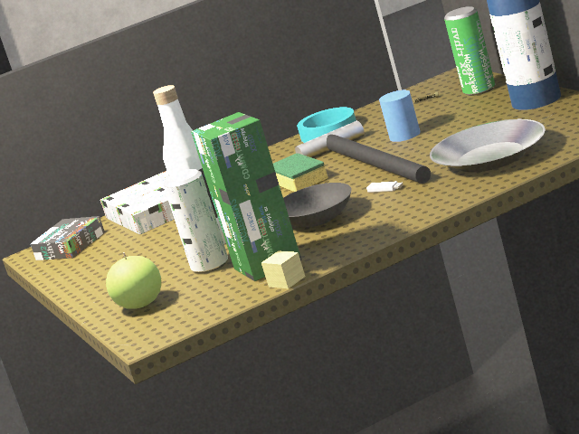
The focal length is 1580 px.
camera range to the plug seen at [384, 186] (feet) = 7.3
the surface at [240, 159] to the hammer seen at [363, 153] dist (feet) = 1.2
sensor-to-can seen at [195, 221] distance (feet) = 6.9
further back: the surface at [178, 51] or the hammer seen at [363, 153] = surface at [178, 51]
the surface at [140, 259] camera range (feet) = 6.8
